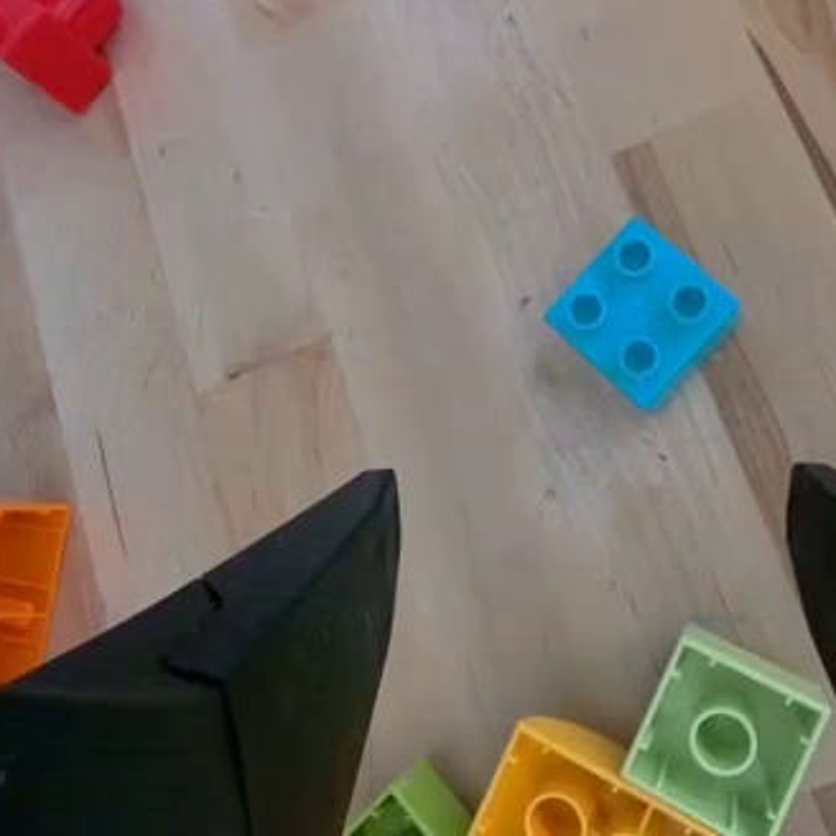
**If the photo were rotated 90 degrees clockwise, which would be further left: the pale green block at (730, 732) or the blue block at (646, 314)?**
the pale green block

**If the pale green block at (730, 732) were pushed to the right in the image, would it end up nearer the photo's centre?**
no

